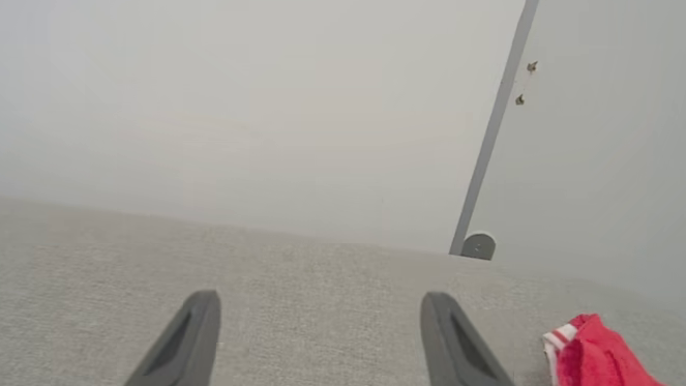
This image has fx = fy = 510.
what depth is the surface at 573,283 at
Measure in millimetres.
I'd say 434 millimetres.

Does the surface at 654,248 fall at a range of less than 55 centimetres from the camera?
No.

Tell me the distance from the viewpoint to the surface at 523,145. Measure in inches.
The depth is 26.4 inches.

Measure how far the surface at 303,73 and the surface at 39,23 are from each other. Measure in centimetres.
That's roughly 27.9 centimetres.

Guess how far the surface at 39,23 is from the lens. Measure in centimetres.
Looks like 51.9 centimetres.

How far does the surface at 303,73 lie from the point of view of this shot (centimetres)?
It's roughly 54.6 centimetres from the lens.

